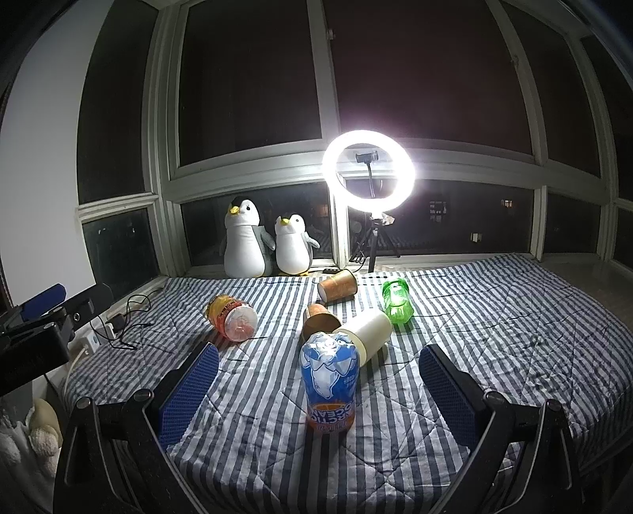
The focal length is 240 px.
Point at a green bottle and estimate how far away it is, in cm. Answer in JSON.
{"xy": [398, 309], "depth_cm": 48.8}
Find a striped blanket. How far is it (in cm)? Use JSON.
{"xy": [491, 325], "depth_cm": 42.7}
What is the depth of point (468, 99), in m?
0.63
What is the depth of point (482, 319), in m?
0.45
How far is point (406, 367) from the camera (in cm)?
37.2
